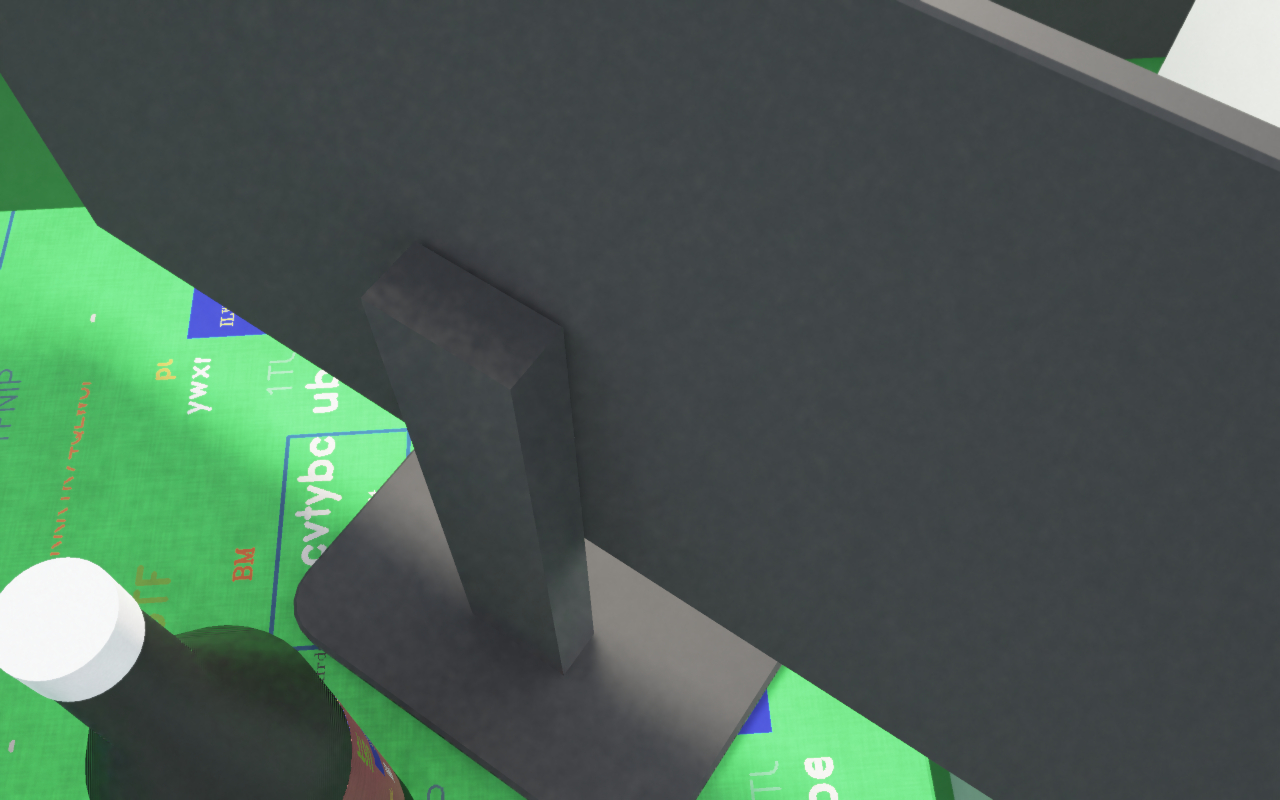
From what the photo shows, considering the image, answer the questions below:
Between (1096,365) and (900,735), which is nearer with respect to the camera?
(1096,365)

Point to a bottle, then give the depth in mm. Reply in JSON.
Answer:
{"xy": [182, 699], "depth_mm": 320}

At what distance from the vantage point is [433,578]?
592mm

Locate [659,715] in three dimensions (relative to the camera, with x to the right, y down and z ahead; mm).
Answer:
(9, 147, 559)

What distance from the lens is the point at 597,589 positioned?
589 millimetres

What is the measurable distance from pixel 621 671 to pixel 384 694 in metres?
0.113

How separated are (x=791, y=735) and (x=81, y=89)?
407 mm

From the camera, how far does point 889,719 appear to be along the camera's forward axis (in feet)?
1.417

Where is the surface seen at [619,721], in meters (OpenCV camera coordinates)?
(-0.010, 0.150, 0.557)

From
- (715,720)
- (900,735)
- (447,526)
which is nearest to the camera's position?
(900,735)

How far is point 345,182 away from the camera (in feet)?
1.183

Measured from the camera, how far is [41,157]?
164.3 cm

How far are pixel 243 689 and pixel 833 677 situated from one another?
205 millimetres

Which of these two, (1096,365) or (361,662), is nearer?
(1096,365)

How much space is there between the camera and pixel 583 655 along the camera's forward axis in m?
0.573

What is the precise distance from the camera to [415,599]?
587mm

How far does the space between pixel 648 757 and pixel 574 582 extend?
0.349 feet

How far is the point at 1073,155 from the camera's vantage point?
0.190 meters
